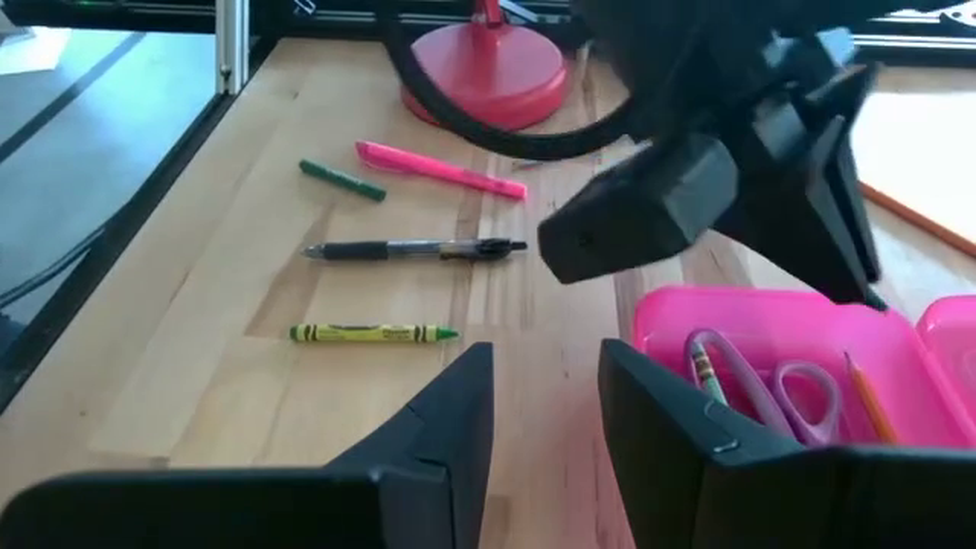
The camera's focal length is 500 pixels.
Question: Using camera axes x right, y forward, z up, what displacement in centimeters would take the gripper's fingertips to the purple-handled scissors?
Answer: (12.6, 12.9, -4.5)

